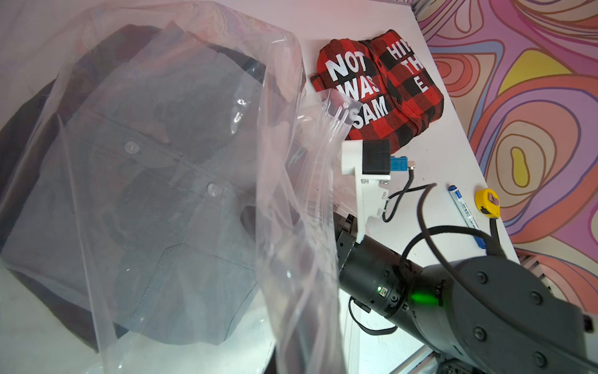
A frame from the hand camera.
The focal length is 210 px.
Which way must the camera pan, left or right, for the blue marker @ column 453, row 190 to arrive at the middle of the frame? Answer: right
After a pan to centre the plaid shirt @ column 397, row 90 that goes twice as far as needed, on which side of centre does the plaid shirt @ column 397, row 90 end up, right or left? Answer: left
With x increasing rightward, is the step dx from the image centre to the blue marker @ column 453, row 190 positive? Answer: yes
